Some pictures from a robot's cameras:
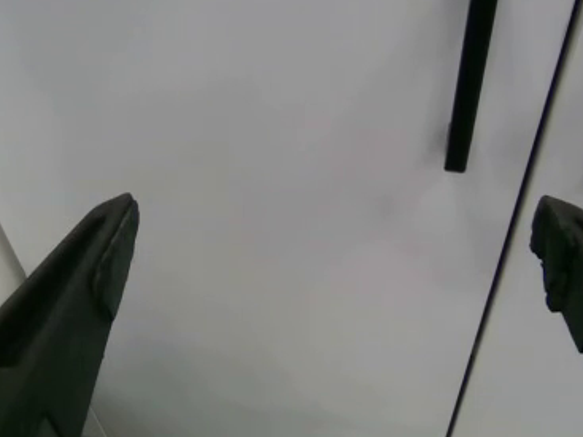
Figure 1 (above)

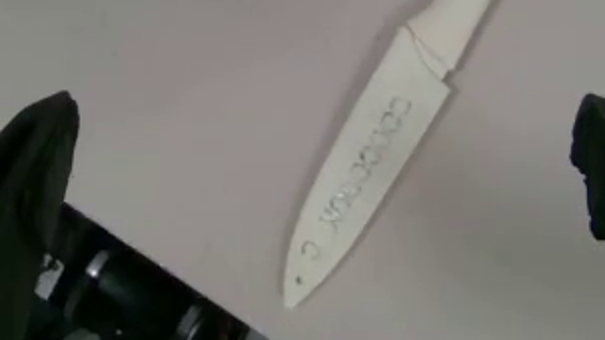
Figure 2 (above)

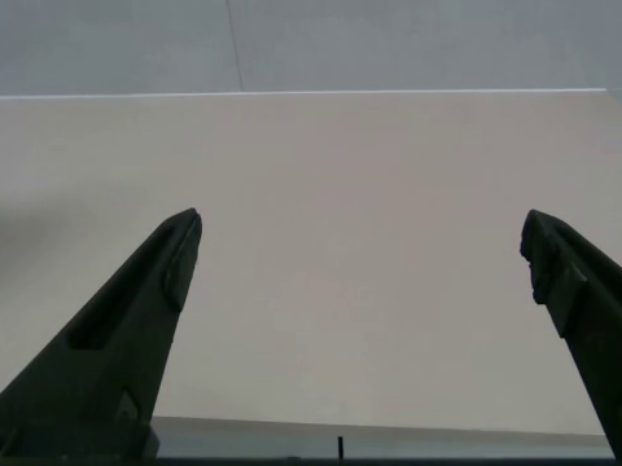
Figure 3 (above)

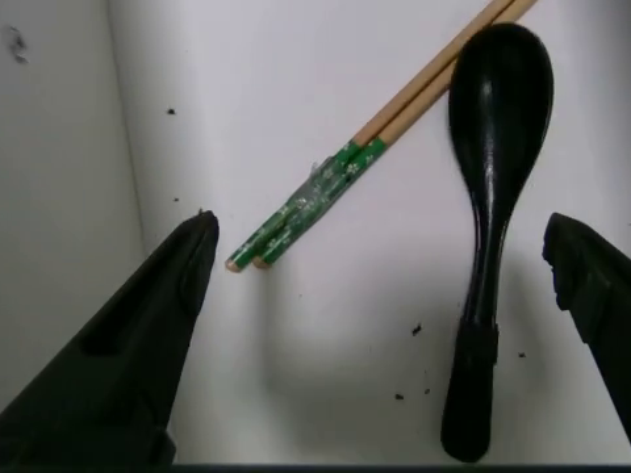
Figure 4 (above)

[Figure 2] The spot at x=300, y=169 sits 0.24 m from the camera.
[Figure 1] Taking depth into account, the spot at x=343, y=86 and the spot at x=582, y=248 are 0.19 m apart.
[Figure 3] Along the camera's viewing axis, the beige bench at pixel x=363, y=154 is 0.50 m out.
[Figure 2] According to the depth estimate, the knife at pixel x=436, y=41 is 0.22 m from the camera.
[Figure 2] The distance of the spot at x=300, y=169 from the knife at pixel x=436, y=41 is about 0.07 m.
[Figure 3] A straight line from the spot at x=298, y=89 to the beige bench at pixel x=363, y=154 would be 0.30 m long.
